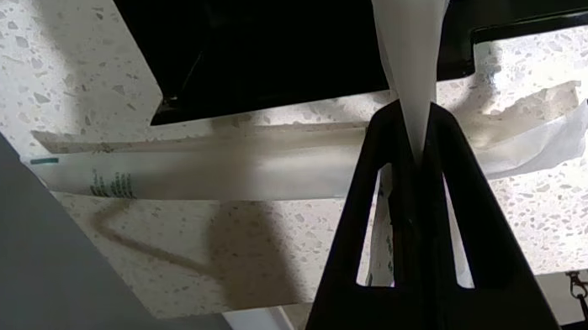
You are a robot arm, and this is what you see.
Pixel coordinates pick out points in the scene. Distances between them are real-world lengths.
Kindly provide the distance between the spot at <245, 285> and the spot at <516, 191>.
14.8 cm

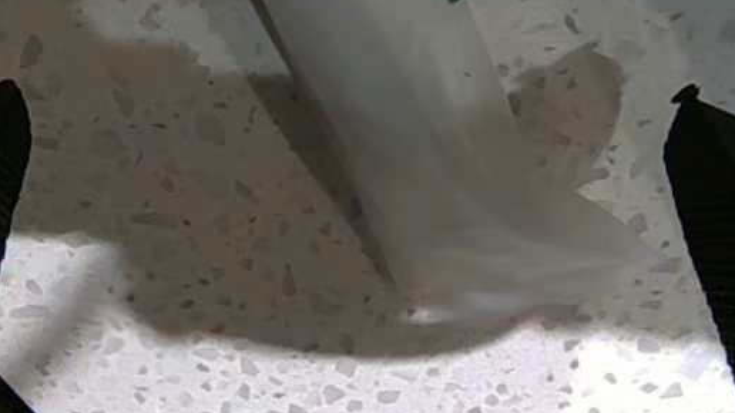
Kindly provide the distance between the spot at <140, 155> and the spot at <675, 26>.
8.7 cm

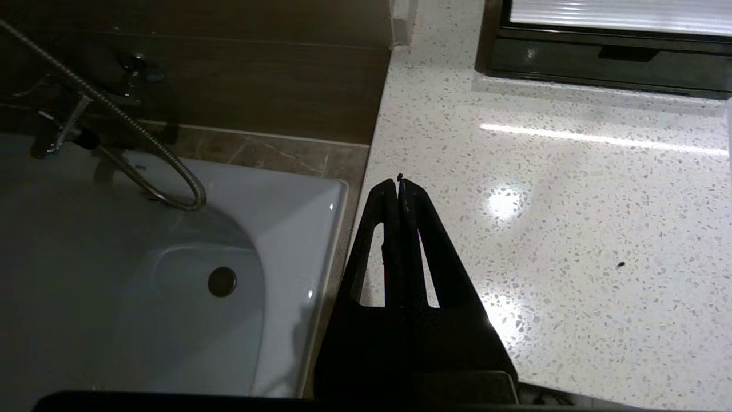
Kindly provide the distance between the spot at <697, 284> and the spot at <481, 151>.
20.5 cm

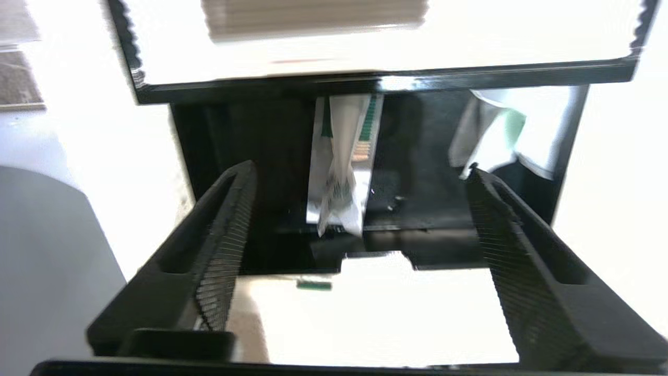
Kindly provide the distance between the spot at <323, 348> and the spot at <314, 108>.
22.6 cm

